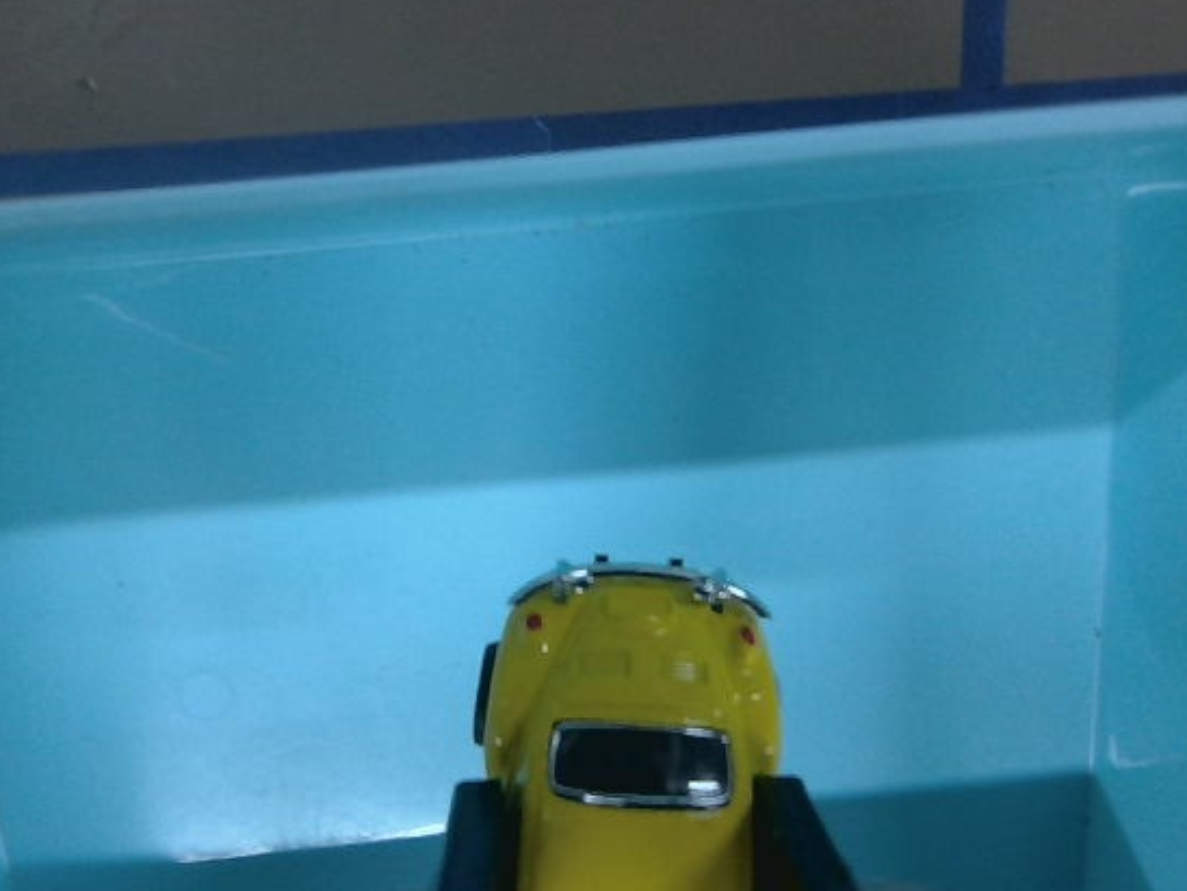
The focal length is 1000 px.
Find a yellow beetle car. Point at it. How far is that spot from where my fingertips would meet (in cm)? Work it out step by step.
Where the fingertips would meet: pixel (629, 845), depth ≈ 16.0 cm
Yellow beetle car: pixel (627, 696), depth ≈ 14.5 cm
Ahead = object depth - fingertip depth = 14.5 - 16.0 = -1.5 cm
Right of the fingertips ≈ -0.1 cm
Down from the fingertips ≈ -2.7 cm
Total distance = √(ahead² + right² + down²) = √((-1.5)² + (-0.1)² + (-2.7)²) = 3.1 cm
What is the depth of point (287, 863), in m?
0.274
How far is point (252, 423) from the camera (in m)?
0.242
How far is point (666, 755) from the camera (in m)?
0.141
